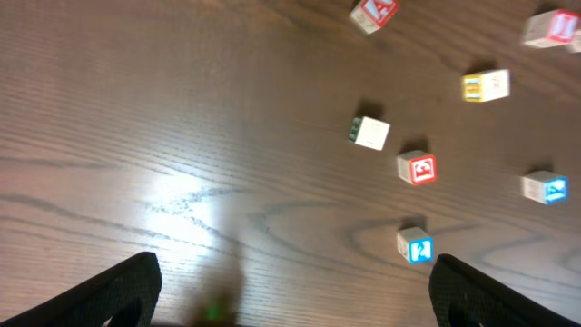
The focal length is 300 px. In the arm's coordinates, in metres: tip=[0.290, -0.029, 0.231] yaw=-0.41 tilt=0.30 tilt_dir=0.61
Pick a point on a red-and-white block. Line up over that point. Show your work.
Red-and-white block: pixel (551, 26)
Going straight down, the gripper lands at: (257, 151)
Gap right in the picture ~ 0.310 m
Gap up in the picture ~ 0.136 m
Picture right, in the arm's axes = (cos(yaw), sin(yaw)) = (cos(-0.41), sin(-0.41)) = (0.917, -0.399)
Picture up, in the arm's axes = (-sin(yaw), cos(yaw)) = (0.399, 0.917)
Move = gap right * picture right + gap up * picture up = 0.310 * (0.917, -0.399) + 0.136 * (0.399, 0.917) = (0.339, 0.001) m
New position = tip + move = (0.290, -0.029) + (0.339, 0.001) = (0.629, -0.028) m
Distance to move = sqrt(0.339**2 + 0.001**2) = 0.339 m
Lined up to begin with (within 0.02 m)? 0.339 >= 0.02, so no
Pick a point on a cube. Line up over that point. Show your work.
Cube: pixel (414, 241)
Going straight down, the gripper lands at: (257, 151)
Gap right in the picture ~ 0.182 m
Gap up in the picture ~ -0.105 m
Picture right, in the arm's axes = (cos(yaw), sin(yaw)) = (cos(-0.41), sin(-0.41)) = (0.917, -0.399)
Picture up, in the arm's axes = (-sin(yaw), cos(yaw)) = (0.399, 0.917)
Move = gap right * picture right + gap up * picture up = 0.182 * (0.917, -0.399) + (-0.105) * (0.399, 0.917) = (0.125, -0.169) m
New position = tip + move = (0.290, -0.029) + (0.125, -0.169) = (0.415, -0.198) m
Distance to move = sqrt(0.125**2 + (-0.169)**2) = 0.210 m
Lined up to begin with (within 0.02 m)? 0.210 >= 0.02, so no
